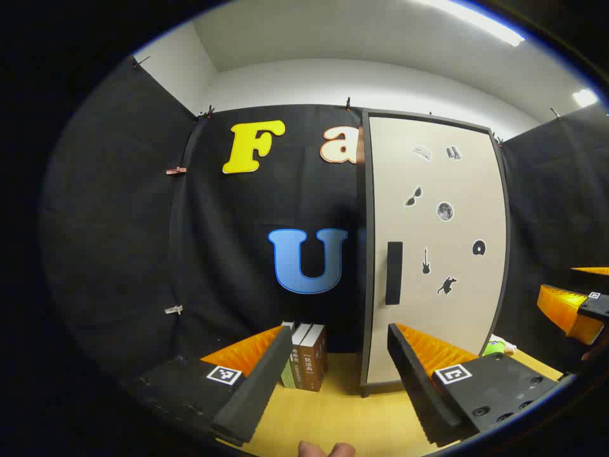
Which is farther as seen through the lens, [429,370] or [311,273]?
[311,273]

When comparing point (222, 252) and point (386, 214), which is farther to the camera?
point (222, 252)

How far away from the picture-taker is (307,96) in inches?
35.81

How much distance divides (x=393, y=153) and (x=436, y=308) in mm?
418

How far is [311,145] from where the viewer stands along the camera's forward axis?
87.7 cm

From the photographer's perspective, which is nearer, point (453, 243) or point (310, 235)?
point (453, 243)

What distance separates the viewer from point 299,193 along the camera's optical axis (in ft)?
2.836

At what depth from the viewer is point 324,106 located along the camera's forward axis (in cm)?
88.3

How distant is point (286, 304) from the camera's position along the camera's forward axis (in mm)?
839

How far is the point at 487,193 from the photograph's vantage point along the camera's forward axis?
342 millimetres

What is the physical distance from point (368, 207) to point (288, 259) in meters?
0.526

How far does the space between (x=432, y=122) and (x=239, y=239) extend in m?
0.858

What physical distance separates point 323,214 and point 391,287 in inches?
21.01

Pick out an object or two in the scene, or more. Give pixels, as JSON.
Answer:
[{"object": "wooden table", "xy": [340, 412]}]

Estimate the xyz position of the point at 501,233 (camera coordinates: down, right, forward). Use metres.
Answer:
(0.012, 0.487, 0.328)

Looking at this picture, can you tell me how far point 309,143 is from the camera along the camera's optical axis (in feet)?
2.883

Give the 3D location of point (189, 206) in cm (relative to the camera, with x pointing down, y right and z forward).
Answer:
(-11.3, -53.5, 82.8)

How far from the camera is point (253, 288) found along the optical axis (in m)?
0.836
